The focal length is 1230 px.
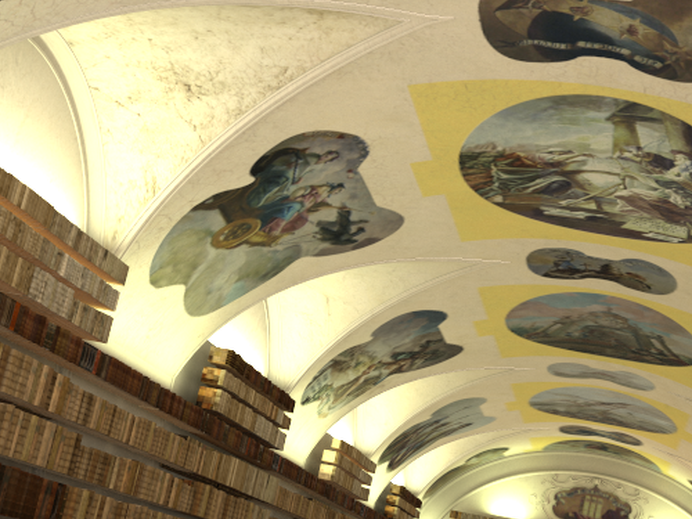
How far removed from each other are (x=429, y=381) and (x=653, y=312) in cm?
815

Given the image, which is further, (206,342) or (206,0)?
(206,342)

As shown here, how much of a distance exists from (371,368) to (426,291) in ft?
12.0

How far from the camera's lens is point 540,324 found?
914 inches

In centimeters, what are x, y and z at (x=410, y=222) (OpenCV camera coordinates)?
(92, -53, 1758)

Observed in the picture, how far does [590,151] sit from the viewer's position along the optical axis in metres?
14.9

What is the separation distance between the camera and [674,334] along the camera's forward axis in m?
21.6

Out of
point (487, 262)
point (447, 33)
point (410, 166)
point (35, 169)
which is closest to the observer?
point (447, 33)

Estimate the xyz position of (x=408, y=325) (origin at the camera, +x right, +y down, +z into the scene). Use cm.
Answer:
(114, 120, 2234)

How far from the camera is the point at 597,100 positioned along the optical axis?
13508 millimetres

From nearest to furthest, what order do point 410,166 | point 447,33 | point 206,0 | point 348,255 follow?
point 206,0
point 447,33
point 410,166
point 348,255

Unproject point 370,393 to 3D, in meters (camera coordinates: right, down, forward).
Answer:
(0.50, 2.76, 25.30)

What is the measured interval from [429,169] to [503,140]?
1.25 m

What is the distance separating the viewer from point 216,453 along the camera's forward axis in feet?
59.0

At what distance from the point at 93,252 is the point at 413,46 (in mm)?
3984

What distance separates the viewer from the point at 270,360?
2198 cm

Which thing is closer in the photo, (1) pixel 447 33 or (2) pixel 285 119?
(1) pixel 447 33

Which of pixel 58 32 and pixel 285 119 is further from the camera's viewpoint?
pixel 285 119

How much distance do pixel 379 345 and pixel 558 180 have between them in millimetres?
7585

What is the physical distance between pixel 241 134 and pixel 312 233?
11.0 feet

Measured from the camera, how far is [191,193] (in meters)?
14.6

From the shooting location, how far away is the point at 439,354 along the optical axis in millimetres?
24776

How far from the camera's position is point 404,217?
17.4 meters
